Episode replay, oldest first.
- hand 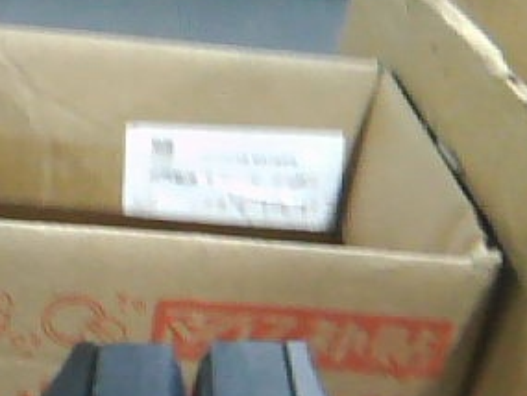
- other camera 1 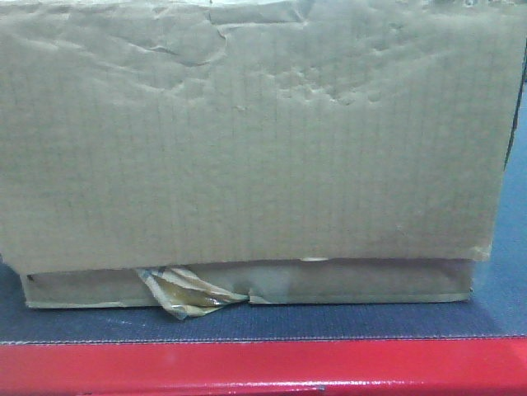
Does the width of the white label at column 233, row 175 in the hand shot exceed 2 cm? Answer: Yes
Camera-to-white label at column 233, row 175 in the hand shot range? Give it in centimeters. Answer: 40.3 cm.
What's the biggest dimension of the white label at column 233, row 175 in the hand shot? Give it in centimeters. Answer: Around 9.7 cm long.
